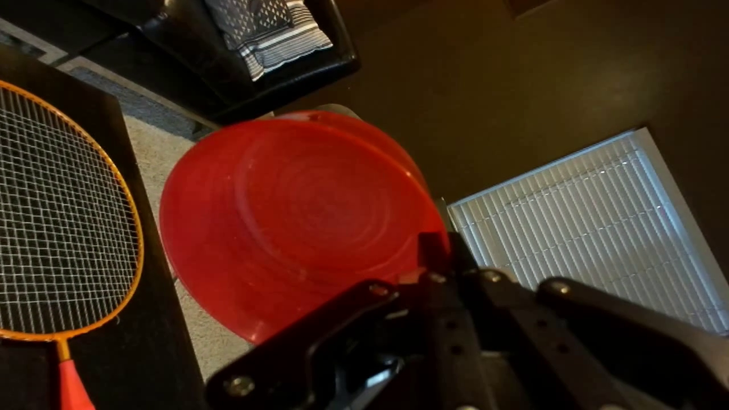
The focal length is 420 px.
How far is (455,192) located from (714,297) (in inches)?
59.64

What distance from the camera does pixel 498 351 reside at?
104 millimetres

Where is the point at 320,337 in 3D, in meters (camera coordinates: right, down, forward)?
(-0.011, 0.031, 0.098)

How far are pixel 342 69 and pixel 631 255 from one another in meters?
1.946

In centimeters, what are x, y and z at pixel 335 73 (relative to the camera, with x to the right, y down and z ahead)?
(-12.9, -54.4, 169.2)

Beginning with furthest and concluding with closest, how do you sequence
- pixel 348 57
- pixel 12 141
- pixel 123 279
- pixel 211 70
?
pixel 348 57 > pixel 211 70 > pixel 123 279 > pixel 12 141

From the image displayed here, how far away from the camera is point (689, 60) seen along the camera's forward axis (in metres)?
2.355

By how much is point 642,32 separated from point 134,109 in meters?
2.642

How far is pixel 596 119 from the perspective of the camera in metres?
2.437

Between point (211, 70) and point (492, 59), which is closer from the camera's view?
point (211, 70)

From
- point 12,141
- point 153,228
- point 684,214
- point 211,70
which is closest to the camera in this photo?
point 12,141

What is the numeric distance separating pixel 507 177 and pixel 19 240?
7.890ft

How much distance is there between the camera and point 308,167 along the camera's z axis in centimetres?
18.2

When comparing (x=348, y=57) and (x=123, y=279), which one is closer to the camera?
(x=123, y=279)

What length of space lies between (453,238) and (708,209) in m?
2.837

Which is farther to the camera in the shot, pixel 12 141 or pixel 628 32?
pixel 628 32

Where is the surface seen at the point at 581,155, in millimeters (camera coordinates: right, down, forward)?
(1265, -309, 2478)

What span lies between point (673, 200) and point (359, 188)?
275.7 centimetres

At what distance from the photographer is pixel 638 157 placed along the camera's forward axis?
95.20 inches

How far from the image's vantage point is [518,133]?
8.190 ft

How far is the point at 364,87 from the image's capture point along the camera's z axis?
8.659 feet

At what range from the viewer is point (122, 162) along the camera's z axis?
60.9cm

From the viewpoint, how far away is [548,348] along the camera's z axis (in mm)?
88
